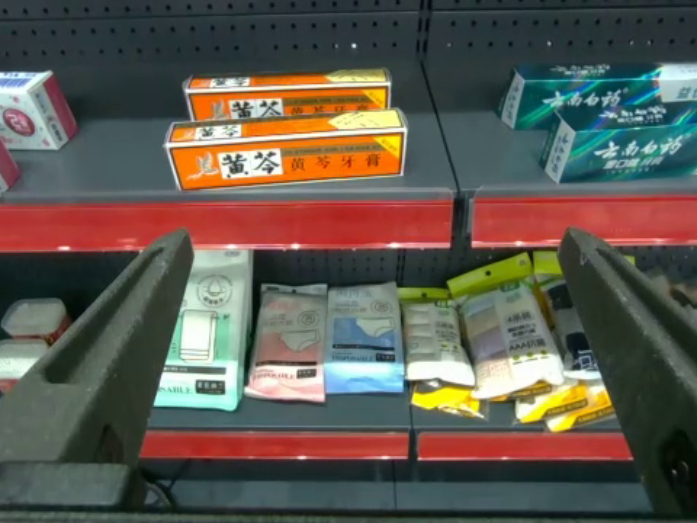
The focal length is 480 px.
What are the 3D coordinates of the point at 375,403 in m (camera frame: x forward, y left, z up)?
(0.710, -0.037, -0.209)

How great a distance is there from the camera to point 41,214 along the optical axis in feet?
1.256

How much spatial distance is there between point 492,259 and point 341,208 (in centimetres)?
50.3

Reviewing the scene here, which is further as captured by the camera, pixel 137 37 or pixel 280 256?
pixel 280 256

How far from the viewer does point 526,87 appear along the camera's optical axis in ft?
1.418

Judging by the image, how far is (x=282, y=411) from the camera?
70.1 cm

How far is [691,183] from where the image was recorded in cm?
39.8

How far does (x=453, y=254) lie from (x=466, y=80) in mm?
325

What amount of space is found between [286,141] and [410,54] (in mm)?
317

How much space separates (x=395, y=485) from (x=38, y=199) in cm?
86.2

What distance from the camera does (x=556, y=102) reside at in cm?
44.1

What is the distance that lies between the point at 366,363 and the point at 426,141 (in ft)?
1.245

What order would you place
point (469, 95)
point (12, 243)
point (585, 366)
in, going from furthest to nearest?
point (585, 366), point (469, 95), point (12, 243)

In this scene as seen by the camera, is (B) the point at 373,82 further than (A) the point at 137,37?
No

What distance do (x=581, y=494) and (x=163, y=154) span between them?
3.328 feet

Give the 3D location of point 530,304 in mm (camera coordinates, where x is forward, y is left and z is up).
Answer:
(753, -280, -67)

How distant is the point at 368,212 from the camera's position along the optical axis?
1.237ft

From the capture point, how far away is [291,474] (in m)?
0.992

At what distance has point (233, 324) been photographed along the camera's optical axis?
0.707 meters

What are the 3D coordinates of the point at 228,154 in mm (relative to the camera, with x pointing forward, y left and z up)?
(366, 93, 82)

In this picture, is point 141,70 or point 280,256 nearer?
point 141,70

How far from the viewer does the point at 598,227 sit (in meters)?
0.390

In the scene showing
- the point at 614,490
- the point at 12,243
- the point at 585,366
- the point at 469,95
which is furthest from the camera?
the point at 614,490
